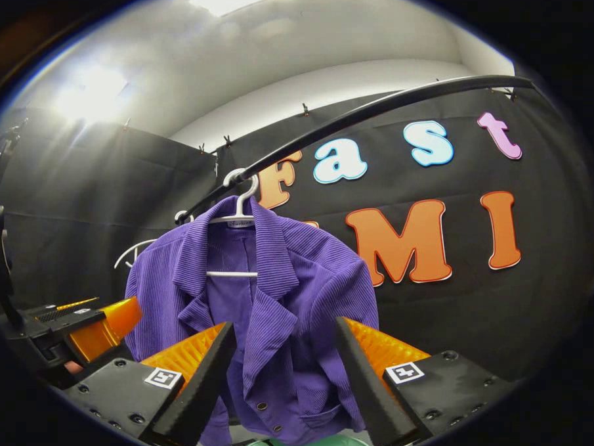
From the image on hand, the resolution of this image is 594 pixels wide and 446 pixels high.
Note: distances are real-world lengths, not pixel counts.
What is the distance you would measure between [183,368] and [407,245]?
0.747 metres

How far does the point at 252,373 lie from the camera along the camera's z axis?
0.702 ft

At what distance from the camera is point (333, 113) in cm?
93.7

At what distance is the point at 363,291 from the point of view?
27.9 cm

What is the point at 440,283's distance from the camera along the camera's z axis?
58.6cm

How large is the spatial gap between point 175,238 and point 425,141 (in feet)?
3.011

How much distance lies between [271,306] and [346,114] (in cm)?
27.6

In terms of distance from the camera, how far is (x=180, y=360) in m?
0.077

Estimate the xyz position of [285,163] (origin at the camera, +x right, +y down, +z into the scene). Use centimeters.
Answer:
(-5.2, -33.6, 101.6)

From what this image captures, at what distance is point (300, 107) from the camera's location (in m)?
1.117

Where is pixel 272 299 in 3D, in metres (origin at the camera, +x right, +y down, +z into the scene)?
(-0.032, 0.114, 0.260)

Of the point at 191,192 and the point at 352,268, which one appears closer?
the point at 352,268

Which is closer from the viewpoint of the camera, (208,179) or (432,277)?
(432,277)

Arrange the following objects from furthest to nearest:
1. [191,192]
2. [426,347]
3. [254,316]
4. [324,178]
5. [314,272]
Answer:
1. [191,192]
2. [324,178]
3. [426,347]
4. [314,272]
5. [254,316]

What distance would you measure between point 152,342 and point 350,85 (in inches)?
80.42

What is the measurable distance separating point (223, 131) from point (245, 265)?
212.9 centimetres

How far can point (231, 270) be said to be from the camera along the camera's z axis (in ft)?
1.067

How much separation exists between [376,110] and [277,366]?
0.388m

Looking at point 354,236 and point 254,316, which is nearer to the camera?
point 254,316

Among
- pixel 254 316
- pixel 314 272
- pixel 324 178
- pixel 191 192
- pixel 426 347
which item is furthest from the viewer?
pixel 191 192

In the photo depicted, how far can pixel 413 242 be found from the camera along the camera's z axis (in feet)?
2.161

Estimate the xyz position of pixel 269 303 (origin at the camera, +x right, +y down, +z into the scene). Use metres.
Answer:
(-0.035, 0.121, 0.257)

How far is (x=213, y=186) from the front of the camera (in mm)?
1255
